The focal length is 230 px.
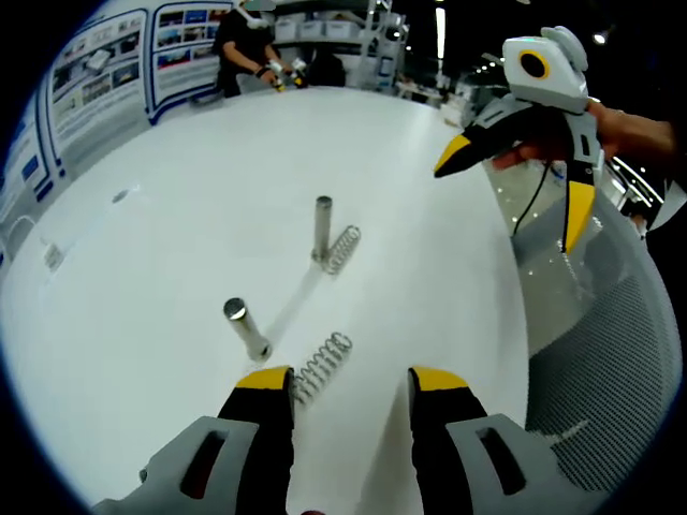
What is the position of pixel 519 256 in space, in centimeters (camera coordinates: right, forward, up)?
(24.0, 25.3, 0.8)

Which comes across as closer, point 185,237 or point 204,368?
point 204,368

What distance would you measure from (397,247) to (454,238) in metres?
0.078

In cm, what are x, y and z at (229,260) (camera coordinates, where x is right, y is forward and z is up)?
(-10.3, 18.1, 0.2)

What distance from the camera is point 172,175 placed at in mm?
273

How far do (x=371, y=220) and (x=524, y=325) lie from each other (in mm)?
198

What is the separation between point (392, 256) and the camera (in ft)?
0.681

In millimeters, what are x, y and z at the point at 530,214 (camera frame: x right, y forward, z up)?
(2372, 2187, 629)

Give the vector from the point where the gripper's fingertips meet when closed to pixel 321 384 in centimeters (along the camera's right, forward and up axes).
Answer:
(-1.9, 1.2, -1.8)

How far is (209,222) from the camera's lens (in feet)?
0.688

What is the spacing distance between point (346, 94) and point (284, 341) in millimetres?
1268

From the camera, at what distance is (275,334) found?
0.146 m

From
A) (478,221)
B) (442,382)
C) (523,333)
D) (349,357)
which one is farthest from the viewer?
(478,221)

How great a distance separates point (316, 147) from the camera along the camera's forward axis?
0.365 meters

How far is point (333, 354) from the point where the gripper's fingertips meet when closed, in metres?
0.029

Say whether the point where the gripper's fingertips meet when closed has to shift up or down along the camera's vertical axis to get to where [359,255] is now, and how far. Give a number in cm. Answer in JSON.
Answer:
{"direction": "up", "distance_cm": 6.5}

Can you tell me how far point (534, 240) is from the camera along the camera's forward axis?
236 mm

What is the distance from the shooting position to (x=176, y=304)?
144 millimetres

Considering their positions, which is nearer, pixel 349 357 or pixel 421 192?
pixel 349 357

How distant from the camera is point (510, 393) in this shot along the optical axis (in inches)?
4.97

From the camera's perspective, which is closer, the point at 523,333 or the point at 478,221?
the point at 523,333

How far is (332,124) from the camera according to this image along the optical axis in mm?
485

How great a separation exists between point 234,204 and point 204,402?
0.207 metres

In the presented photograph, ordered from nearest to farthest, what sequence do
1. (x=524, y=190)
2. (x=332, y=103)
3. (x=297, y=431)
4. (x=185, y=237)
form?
1. (x=297, y=431)
2. (x=185, y=237)
3. (x=332, y=103)
4. (x=524, y=190)

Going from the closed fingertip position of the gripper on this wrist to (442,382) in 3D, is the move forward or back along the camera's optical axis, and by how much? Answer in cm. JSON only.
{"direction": "back", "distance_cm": 3.1}

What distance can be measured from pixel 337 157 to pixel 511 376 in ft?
1.218

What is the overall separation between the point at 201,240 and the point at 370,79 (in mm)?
2922
